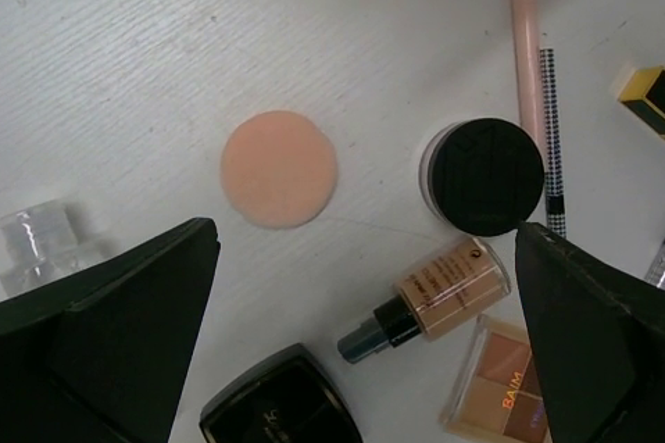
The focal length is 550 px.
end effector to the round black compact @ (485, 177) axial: 9.6 centimeters
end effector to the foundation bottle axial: 4.4 centimeters
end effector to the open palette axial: 2.2 centimeters
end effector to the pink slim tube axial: 17.5 centimeters
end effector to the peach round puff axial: 9.9 centimeters
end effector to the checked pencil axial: 13.3 centimeters
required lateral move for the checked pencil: right
